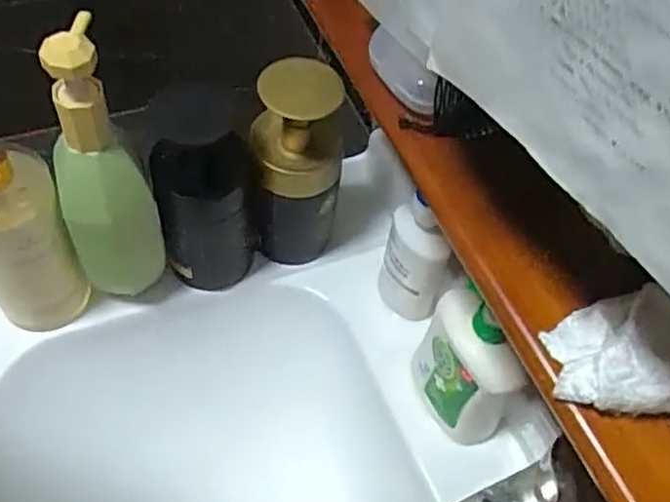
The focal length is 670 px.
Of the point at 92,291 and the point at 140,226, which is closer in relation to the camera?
the point at 140,226

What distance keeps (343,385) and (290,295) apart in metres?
0.124

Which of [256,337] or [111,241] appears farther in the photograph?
[256,337]

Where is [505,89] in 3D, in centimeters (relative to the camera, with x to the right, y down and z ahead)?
(6.5, -6.1, 25.3)

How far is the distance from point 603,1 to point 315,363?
1.859ft

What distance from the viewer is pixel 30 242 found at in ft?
1.727

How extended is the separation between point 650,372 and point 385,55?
0.242 m

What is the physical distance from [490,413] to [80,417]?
1.359ft

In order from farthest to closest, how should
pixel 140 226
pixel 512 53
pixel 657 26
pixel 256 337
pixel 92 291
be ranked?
pixel 256 337 → pixel 92 291 → pixel 140 226 → pixel 512 53 → pixel 657 26

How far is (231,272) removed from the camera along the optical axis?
0.648 metres

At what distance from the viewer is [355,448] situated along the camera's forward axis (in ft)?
2.445

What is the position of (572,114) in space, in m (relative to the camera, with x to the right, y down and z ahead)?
(0.082, -0.047, 0.228)

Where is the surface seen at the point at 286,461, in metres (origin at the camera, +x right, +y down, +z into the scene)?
(-0.054, 0.235, 0.745)

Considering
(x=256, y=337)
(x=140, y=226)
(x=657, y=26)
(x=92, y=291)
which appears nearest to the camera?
(x=657, y=26)

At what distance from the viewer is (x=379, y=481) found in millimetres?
745

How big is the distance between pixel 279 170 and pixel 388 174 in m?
0.190

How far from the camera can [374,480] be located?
0.746 m

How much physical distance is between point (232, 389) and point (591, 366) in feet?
1.594

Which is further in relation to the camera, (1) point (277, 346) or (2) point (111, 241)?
(1) point (277, 346)

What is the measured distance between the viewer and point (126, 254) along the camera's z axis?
1.841 ft

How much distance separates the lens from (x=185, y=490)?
2.382 ft

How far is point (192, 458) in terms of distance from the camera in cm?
72.8

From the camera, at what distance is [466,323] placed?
1.733 feet
